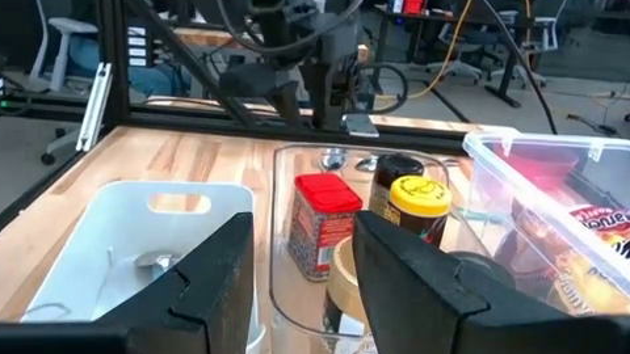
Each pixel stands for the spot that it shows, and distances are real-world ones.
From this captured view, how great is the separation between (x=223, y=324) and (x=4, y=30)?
3.856m

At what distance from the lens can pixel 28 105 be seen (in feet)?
2.306

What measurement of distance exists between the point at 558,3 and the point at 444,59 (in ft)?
3.357

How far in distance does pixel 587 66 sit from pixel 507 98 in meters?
1.153

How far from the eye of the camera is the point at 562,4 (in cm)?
393.2

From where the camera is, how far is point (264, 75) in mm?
433

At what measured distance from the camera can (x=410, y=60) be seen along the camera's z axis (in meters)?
4.200

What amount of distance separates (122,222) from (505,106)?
397.5 centimetres

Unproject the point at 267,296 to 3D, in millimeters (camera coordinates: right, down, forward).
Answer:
(-44, 108, 388)

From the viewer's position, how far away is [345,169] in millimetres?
650

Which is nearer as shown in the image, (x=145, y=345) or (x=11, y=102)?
(x=145, y=345)

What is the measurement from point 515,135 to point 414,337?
1.201 feet

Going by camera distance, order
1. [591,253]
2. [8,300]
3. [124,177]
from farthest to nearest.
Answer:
[124,177], [8,300], [591,253]

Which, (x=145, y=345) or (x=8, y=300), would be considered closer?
(x=145, y=345)

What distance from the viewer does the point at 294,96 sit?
471mm

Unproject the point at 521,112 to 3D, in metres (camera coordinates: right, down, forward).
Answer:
(1.722, -0.550, 3.777)

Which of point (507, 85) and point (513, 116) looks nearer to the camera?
point (513, 116)

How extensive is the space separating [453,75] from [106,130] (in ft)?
14.612

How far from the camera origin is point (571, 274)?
12.12 inches

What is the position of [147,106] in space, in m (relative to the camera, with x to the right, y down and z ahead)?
(-0.305, -0.128, 0.752)

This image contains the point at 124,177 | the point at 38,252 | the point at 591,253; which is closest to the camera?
the point at 591,253

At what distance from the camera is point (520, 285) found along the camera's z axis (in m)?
0.364

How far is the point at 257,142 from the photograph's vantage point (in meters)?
0.713
